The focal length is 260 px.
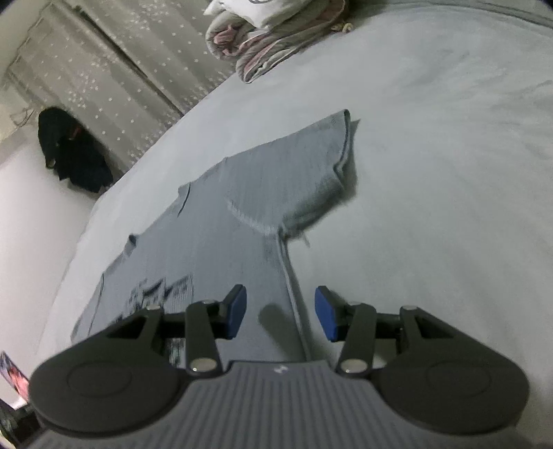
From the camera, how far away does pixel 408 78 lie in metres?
0.23

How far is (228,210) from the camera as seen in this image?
0.923 ft

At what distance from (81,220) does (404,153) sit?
8.790 ft

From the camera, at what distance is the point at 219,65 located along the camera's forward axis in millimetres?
1913

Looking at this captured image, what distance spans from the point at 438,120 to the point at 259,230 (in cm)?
18.7

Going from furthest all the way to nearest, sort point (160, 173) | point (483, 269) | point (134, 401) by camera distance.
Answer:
point (160, 173) > point (483, 269) > point (134, 401)

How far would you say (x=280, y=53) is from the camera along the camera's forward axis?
670 millimetres

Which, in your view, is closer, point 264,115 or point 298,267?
point 298,267

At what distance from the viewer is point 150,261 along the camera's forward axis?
340 millimetres

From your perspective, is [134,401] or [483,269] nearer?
[134,401]

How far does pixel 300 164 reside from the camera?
0.811 ft

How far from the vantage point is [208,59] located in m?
1.85

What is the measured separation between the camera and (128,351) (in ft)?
0.18

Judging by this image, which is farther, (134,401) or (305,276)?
(305,276)

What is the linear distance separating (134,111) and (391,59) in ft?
8.13

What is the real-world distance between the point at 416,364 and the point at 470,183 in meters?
0.13

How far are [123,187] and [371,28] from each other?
1.25 meters

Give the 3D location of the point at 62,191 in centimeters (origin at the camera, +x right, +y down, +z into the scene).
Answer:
(-214.6, -37.7, 183.6)

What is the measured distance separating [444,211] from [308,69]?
451 millimetres

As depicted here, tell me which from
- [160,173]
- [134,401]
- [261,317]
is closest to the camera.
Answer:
[134,401]

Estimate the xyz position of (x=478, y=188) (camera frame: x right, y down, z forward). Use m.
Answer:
(0.124, -0.025, 0.122)

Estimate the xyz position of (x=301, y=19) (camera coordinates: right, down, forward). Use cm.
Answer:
(6.9, -64.0, 58.3)

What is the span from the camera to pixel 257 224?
9.07 inches
